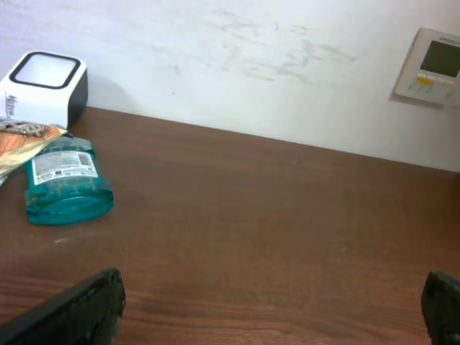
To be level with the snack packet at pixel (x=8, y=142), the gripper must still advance 22 centimeters.
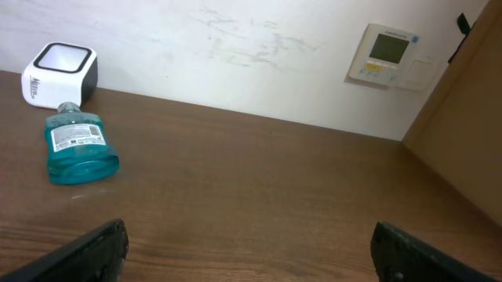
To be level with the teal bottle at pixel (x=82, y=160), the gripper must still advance 20 centimeters.
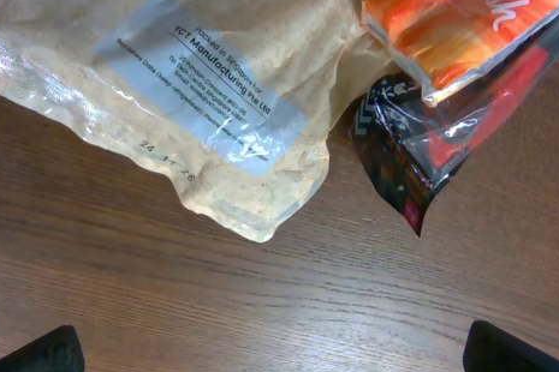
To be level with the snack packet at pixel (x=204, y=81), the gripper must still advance 7 centimeters.
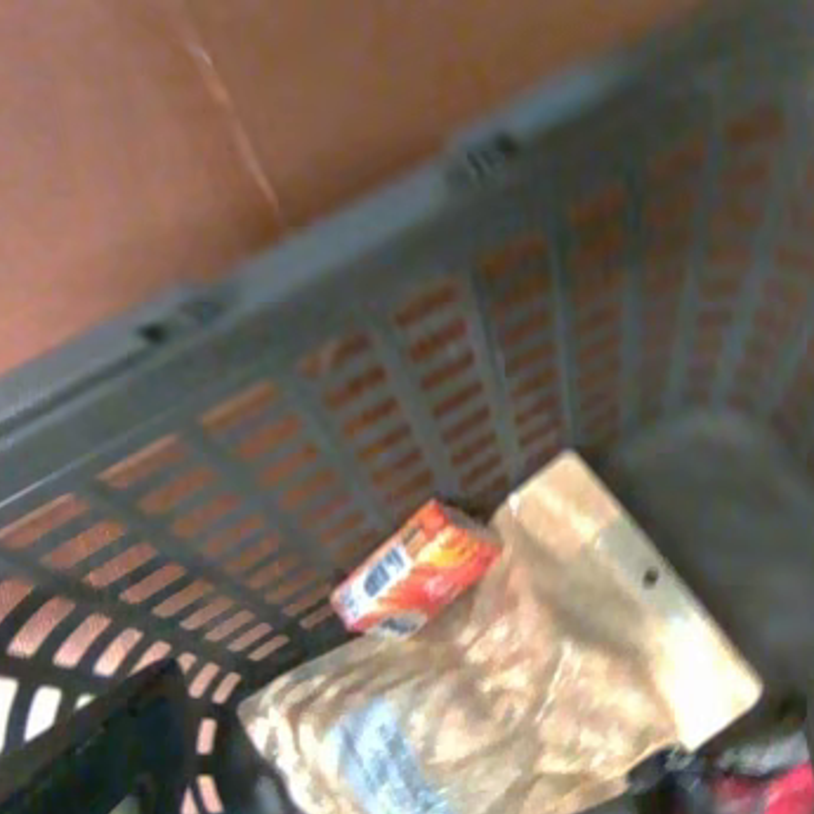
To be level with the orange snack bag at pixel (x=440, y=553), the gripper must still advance 23 centimeters.
